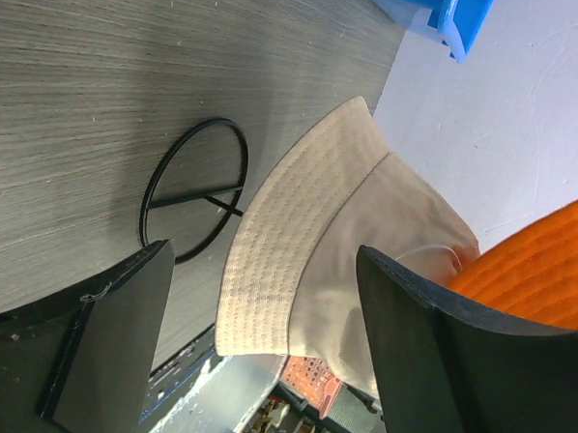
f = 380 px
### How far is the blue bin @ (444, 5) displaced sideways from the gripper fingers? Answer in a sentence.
The off-center distance of the blue bin from the gripper centerline is 15.9 cm to the right.

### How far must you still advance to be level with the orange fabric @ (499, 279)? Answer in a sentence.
The axial distance from the jaws to the orange fabric is 1.4 cm.

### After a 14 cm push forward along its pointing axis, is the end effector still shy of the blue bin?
yes

